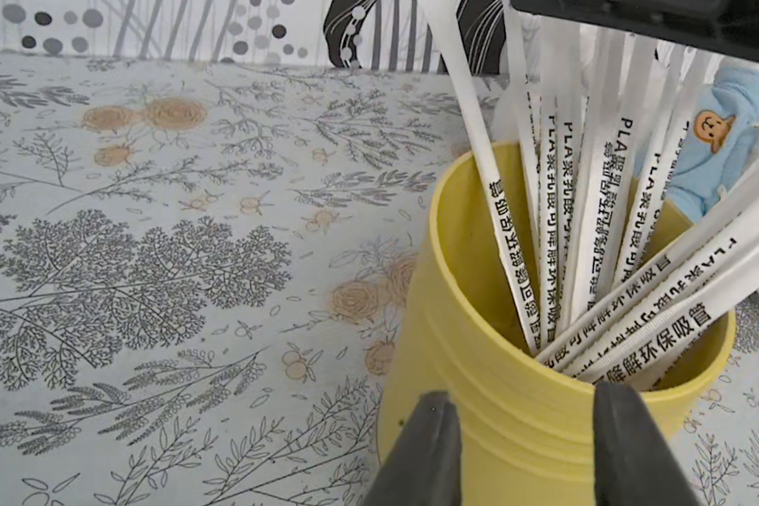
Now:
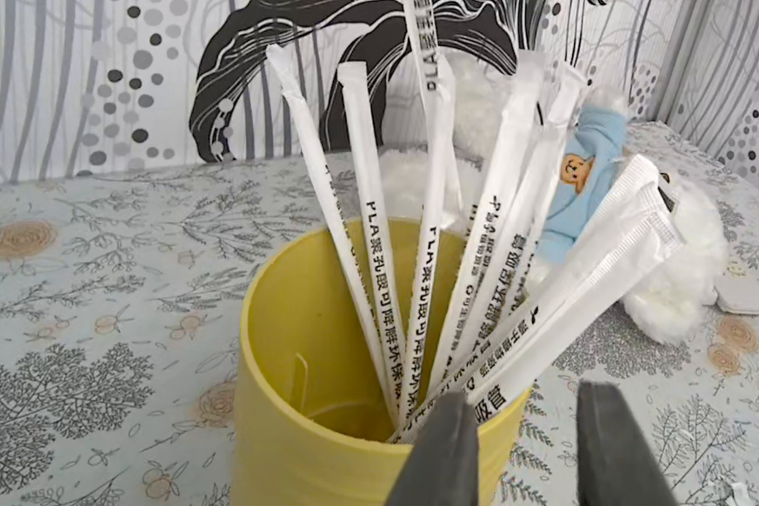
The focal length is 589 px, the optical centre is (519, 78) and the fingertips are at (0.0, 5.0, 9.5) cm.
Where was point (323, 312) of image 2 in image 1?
[474, 231]
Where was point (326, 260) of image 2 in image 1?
[474, 180]
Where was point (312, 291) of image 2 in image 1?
[466, 210]
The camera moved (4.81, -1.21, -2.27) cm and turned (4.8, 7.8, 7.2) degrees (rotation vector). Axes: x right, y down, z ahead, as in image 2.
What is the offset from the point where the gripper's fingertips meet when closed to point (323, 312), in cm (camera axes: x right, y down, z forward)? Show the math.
In image 1: (474, 231)
Lens distortion: small
With the camera's turn undone = (474, 231) rotated by (-4.8, -7.8, -7.2) degrees = (414, 298)
Shift in x = 414 − 323 = 91 px
Pixels from centre = 414 − 519 = -105 px
Depth = (focal length × move right − pixels from centre × move ahead) / shift = (589 × 4.81 − (-105) × (-2.27)) / 91 = (2833.09 − 238.35) / 91 = 2594.74 / 91 = 28.5 cm
Right of the camera ≈ -9.5 cm
Down from the camera ≈ 10.6 cm
From the fingertips = (right, down, depth) − fingertips = (-9.5, 10.6, 28.5) − (0.0, 5.0, 9.5) = (-9.5, 5.6, 19.0) cm
Between the fingers? no
